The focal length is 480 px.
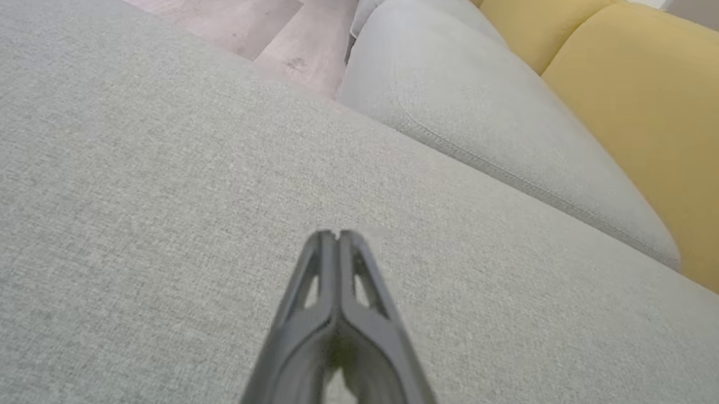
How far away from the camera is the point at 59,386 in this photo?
0.471 ft

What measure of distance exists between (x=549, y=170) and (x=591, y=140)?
359 millimetres

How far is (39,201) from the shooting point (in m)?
0.190

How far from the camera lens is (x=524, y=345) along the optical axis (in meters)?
0.269

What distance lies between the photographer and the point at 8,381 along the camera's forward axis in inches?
5.43

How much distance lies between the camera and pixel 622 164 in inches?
41.75

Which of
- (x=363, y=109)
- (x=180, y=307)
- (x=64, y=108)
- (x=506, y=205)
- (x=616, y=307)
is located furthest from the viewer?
(x=363, y=109)

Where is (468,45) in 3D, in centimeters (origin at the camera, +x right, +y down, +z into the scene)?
(24.9, -36.1, 111.5)

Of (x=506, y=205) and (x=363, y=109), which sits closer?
(x=506, y=205)

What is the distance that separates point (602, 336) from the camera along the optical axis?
314 mm

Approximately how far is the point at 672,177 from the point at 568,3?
1005 mm

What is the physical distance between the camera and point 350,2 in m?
2.843

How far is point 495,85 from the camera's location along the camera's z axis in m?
0.898

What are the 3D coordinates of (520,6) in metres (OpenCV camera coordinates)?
(0.688, -0.838, 2.072)

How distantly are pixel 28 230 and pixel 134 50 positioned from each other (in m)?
0.197

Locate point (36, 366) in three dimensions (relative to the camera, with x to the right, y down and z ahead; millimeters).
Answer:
(-104, 53, 145)

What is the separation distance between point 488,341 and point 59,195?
0.220 metres

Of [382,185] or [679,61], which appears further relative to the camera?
[679,61]

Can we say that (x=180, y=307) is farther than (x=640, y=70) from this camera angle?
No

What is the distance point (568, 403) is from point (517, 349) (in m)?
0.036

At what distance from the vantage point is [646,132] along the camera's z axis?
1.049 metres

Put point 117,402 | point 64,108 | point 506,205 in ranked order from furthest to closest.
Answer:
point 506,205
point 64,108
point 117,402

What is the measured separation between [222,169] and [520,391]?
0.194 m
